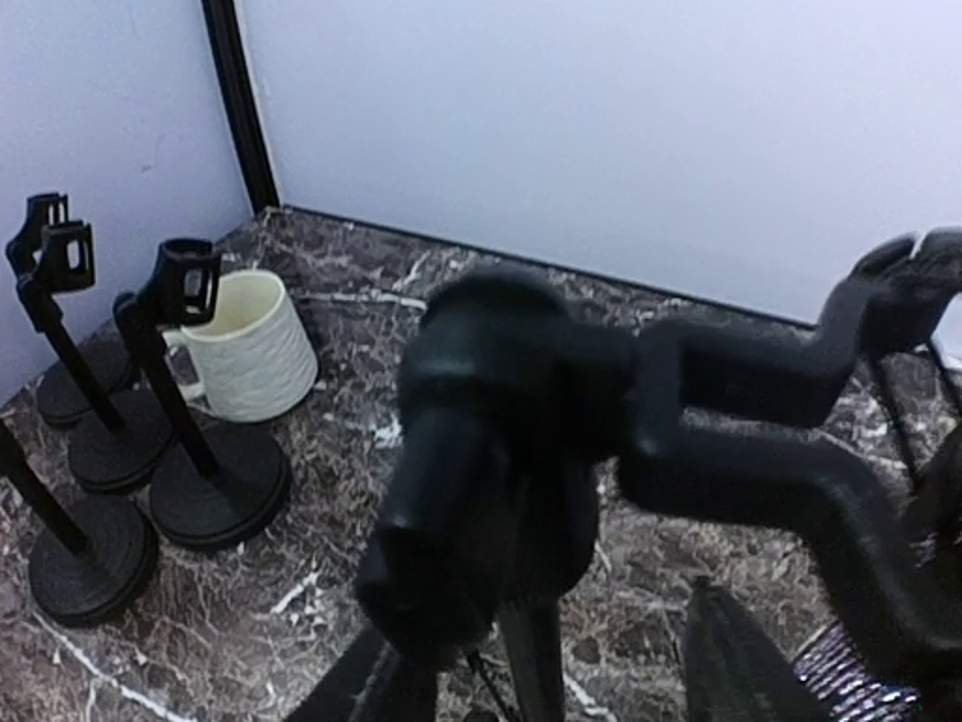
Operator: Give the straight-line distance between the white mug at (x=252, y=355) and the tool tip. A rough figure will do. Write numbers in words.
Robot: Sixteen inches
